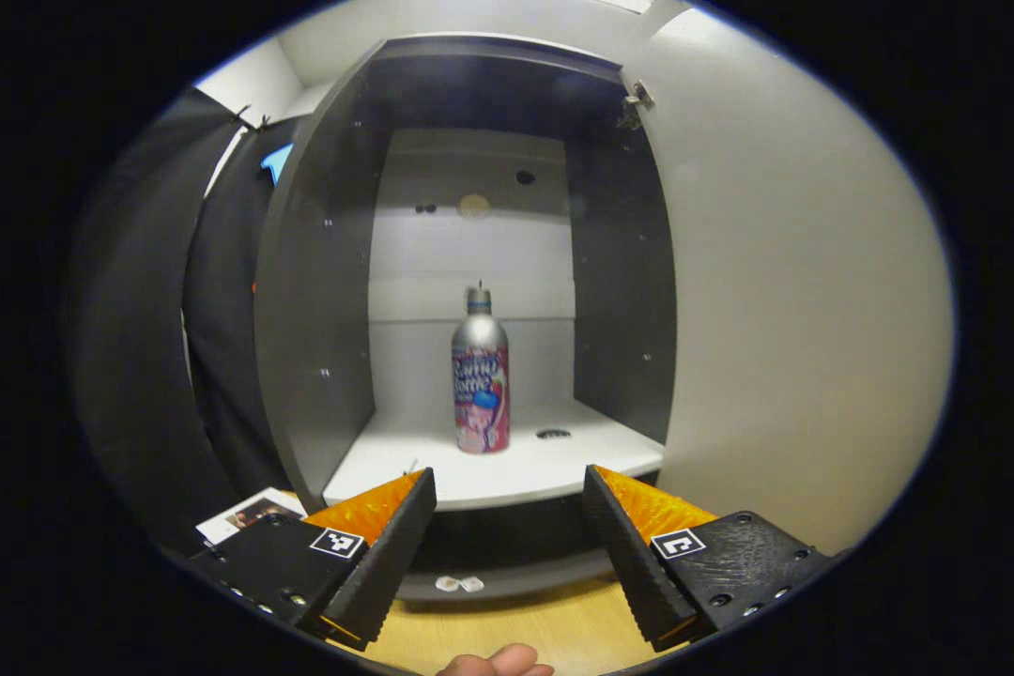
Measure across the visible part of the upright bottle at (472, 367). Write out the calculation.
Physical span ≈ 5.7 cm
Opposite edges: (451, 368), (508, 366)
Span in the image = sqrt((508 - 451)^2 + (368 - 366)^2) = 57 px
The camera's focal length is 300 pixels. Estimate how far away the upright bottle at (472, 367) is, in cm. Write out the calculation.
Depth = focal length * physical span / span in the image = 300 * 5.7 / 57 = 30.0 cm
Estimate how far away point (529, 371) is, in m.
0.501
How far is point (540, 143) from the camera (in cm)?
47.8
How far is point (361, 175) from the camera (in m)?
0.301
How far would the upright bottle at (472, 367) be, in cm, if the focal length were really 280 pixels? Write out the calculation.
Depth = focal length * physical span / span in the image = 280 * 5.7 / 57 = 28.0 cm
